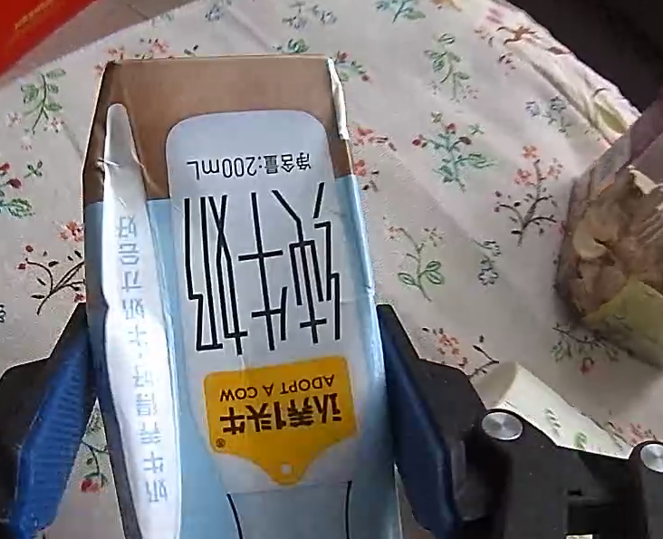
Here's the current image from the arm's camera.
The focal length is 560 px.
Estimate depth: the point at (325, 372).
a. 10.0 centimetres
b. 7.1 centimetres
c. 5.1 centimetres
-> a
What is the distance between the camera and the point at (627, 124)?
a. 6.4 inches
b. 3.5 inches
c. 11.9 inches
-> c
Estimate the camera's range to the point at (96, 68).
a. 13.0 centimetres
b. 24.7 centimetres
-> b
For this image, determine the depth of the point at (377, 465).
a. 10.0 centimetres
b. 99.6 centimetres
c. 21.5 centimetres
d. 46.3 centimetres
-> a
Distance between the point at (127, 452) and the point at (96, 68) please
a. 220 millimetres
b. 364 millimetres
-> a
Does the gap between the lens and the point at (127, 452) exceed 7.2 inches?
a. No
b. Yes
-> a
